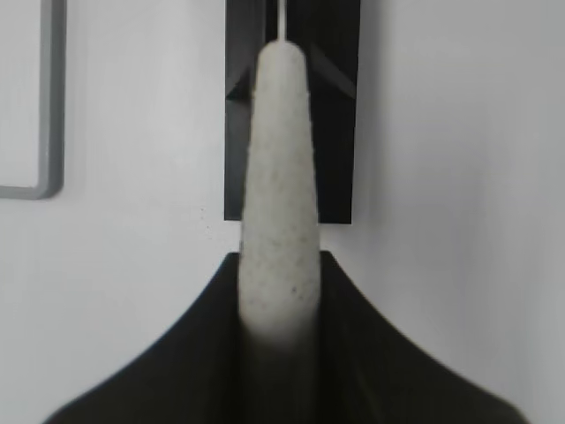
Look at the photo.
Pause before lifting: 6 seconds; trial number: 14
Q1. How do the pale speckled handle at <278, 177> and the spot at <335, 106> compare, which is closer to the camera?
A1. pale speckled handle

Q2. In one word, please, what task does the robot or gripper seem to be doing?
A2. Grasping

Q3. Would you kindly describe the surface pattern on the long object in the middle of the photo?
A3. It has a faint, mottled pattern of lighter and darker patches.

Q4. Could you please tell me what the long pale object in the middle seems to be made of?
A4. It looks like a cork-like or foam-like material, though this is hard to be sure of.

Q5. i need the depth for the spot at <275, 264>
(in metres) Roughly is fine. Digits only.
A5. 0.09

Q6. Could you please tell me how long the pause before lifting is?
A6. 6 seconds

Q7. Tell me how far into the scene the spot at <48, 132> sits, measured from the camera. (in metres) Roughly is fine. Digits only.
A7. 0.27

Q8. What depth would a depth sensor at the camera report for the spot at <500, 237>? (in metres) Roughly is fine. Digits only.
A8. 0.27

